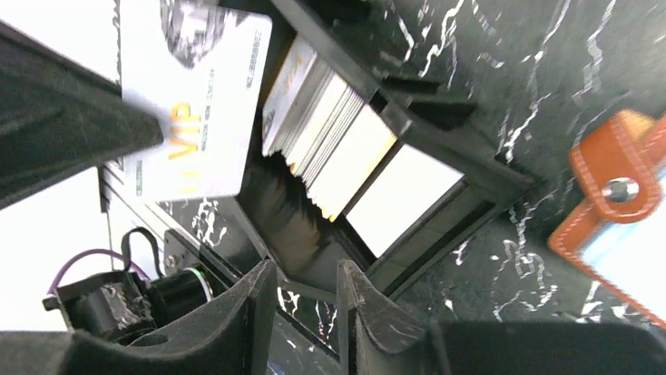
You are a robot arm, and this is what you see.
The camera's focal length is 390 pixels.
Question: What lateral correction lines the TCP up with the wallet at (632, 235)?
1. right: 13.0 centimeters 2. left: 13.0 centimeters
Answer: 1

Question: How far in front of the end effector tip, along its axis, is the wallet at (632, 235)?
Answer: 1.1 centimeters

